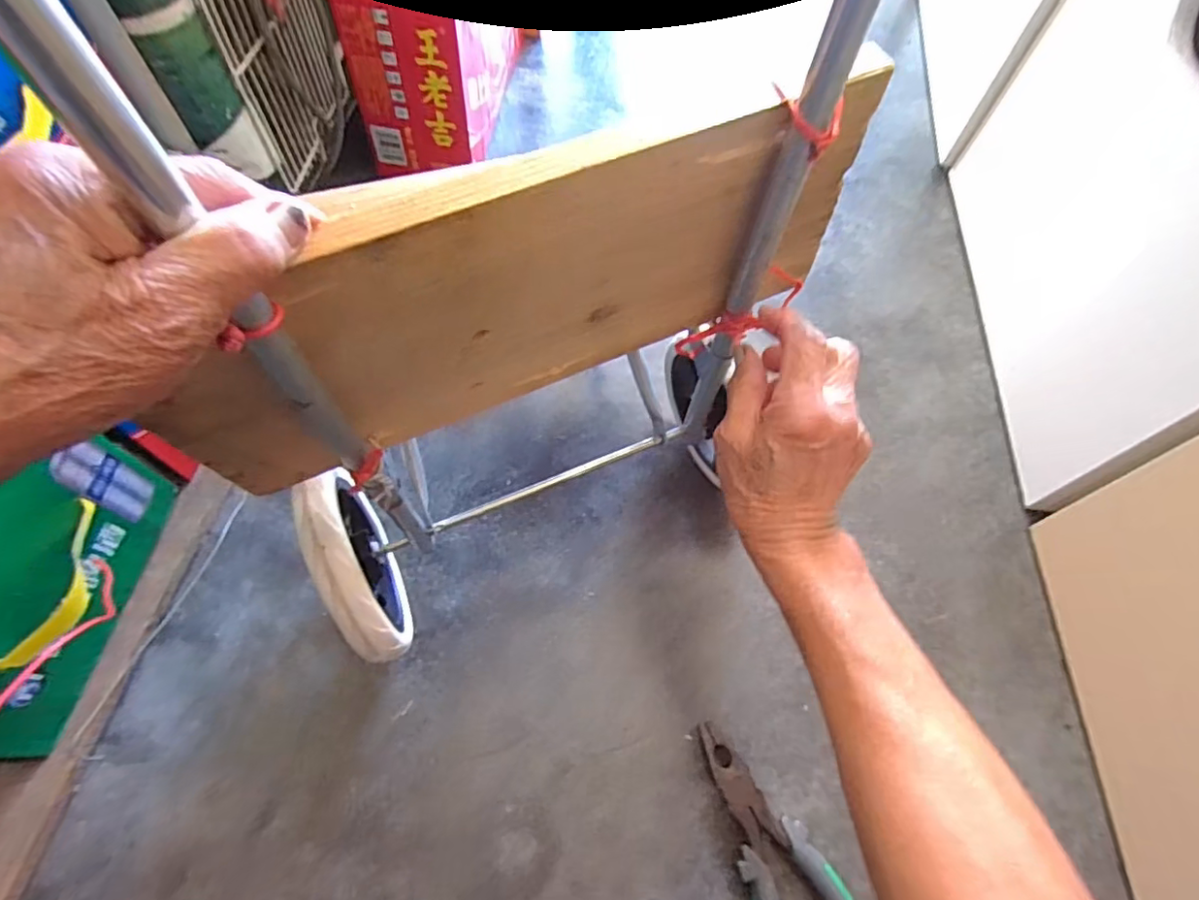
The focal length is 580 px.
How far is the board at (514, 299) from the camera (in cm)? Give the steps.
Opposite edges: (138, 418), (860, 143)
Actual span ≈ 36.9 cm
Span in pixels = √((860 - 138)² + (418 - 143)²) = 773 px
Distance from the camera = focal length × actual span / span in pixels = 580 × 36.9 / 773 = 27.7 cm
